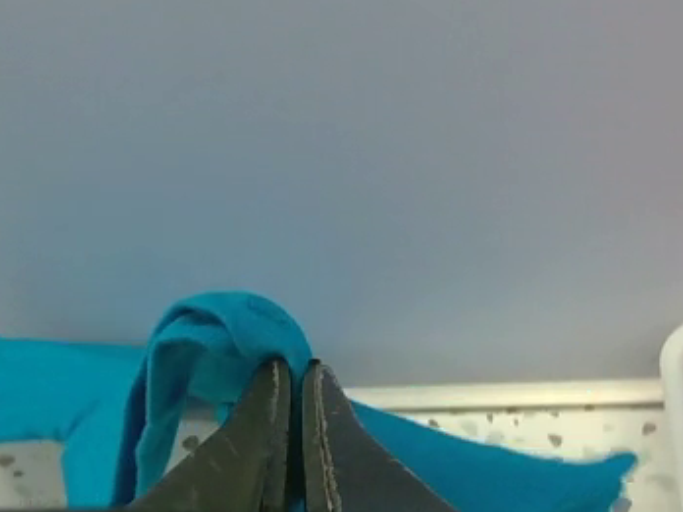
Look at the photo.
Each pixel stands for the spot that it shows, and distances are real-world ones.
measured distance the spot at pixel (165,244) to the spot at pixel (548,254): 25.2 centimeters
measured distance the spot at pixel (591,259) to the spot at pixel (165,232): 27.6 centimeters
measured distance the spot at pixel (93,2) to the spot at pixel (595,20): 24.0 centimeters
the spot at pixel (595,20) z distance from camera: 36.6 centimeters
nearer of the spot at pixel (407,320) and the spot at pixel (93,2): the spot at pixel (93,2)
